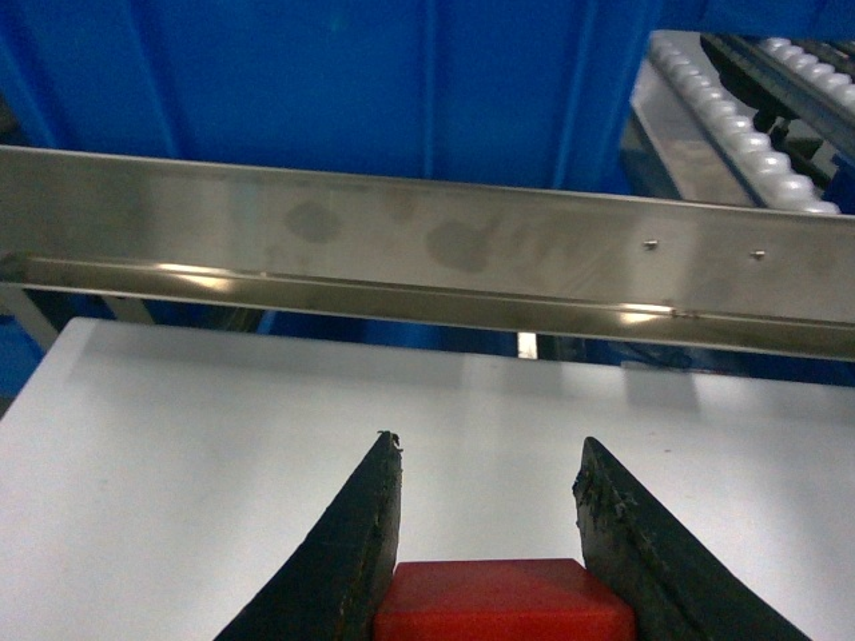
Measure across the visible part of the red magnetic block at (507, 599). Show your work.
Physical size ≈ 3.5 cm
Edges: (385, 599), (620, 599)
Size in the image = 620 - 385 = 235 px
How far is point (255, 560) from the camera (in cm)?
33.1
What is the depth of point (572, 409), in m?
0.40
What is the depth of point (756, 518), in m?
0.35
